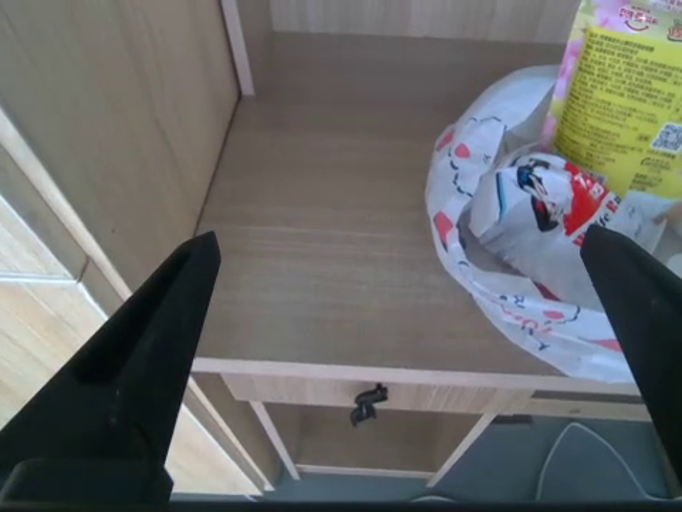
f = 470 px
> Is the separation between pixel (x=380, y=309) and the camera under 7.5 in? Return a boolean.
false
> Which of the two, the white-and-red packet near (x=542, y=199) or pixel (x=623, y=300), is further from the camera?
the white-and-red packet near (x=542, y=199)
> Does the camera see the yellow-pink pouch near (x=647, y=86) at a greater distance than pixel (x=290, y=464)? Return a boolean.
false
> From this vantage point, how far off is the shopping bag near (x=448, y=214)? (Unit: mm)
320 mm
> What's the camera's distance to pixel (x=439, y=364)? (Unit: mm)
367 mm
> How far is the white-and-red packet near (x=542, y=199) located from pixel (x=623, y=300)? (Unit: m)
0.309 m
